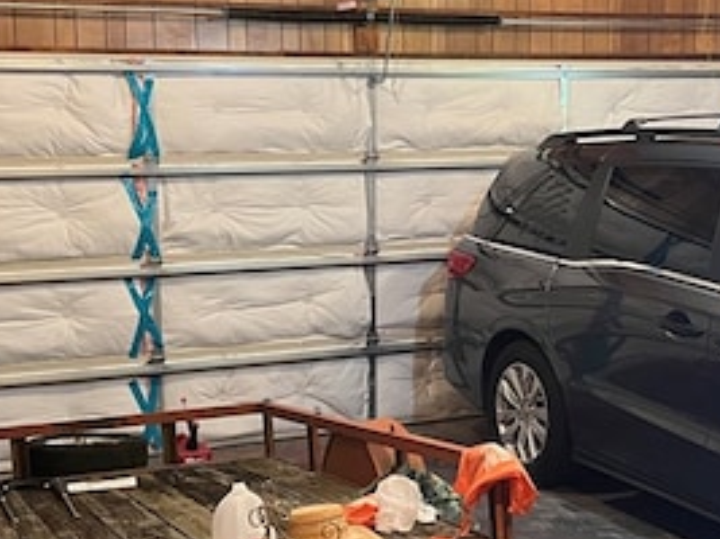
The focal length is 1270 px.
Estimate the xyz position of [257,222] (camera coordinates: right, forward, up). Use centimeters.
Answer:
(-54, 682, 25)

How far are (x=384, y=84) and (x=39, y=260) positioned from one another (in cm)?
208

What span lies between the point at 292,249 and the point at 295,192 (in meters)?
0.31

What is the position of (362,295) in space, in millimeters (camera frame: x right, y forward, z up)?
(17, 7134, -145)

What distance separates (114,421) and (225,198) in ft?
7.58

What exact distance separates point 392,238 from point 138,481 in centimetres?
297

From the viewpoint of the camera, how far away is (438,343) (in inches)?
289

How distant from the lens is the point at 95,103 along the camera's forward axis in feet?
21.2

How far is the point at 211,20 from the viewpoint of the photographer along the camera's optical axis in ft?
22.5

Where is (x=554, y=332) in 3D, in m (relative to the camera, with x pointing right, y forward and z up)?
(0.84, 5.47, -0.27)

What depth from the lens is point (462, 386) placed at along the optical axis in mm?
6283

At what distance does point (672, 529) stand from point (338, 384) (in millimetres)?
2436

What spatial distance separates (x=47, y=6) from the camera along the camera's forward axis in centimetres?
650

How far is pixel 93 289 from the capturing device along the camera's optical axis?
21.5 feet

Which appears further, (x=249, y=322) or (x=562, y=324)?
(x=249, y=322)

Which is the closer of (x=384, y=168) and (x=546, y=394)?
(x=546, y=394)

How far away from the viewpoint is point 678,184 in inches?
199

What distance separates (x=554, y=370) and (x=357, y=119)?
213 centimetres

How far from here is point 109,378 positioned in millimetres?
6577

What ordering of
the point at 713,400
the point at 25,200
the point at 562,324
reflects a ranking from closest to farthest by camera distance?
1. the point at 713,400
2. the point at 562,324
3. the point at 25,200

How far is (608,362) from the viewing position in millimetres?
5141

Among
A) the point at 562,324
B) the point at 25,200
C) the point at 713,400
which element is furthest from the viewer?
the point at 25,200

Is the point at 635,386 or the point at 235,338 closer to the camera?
the point at 635,386
